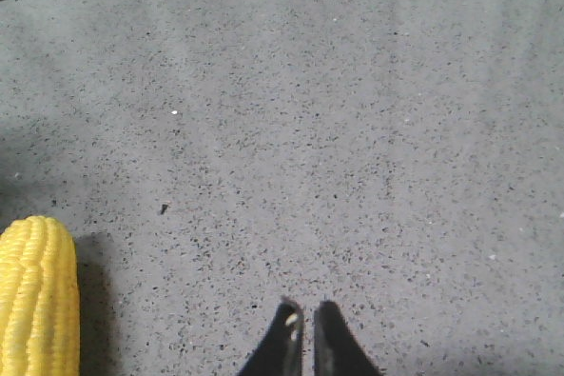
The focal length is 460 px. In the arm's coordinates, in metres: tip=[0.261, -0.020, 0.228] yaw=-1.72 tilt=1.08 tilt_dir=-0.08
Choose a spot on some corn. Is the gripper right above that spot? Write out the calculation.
Corn: pixel (38, 333)
Spot straight below the gripper: below the image
Gap right in the image ≈ -0.128 m
Gap up in the image ≈ 0.043 m
Image right, in the arm's axes = (cos(yaw), sin(yaw)) = (cos(-1.72), sin(-1.72)) = (-0.149, -0.989)
Image up, in the arm's axes = (-sin(yaw), cos(yaw)) = (0.989, -0.149)
Move = gap right × image right + gap up × image up = -0.128 × (-0.149, -0.989) + 0.043 × (0.989, -0.149) = (0.062, 0.120) m
Goal = tip + move = (0.261, -0.020) + (0.062, 0.120) = (0.323, 0.100) m
Distance to move = √(0.062² + 0.120²) = 0.135 m
Lined up (within 0.02 m)? 0.135 ≥ 0.02, so no
